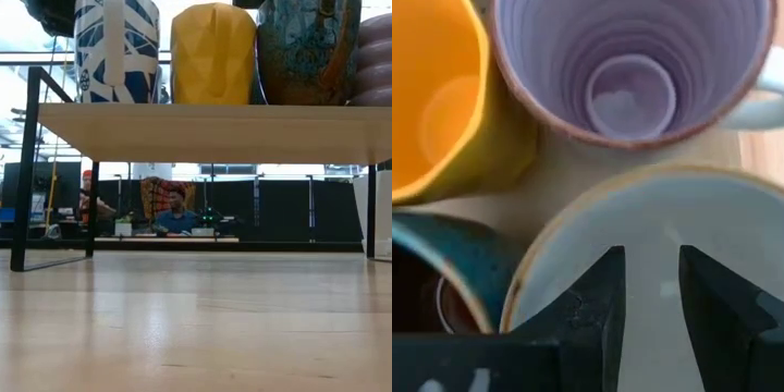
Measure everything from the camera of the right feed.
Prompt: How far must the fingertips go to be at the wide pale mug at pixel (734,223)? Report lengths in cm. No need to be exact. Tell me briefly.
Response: Something like 3 cm.

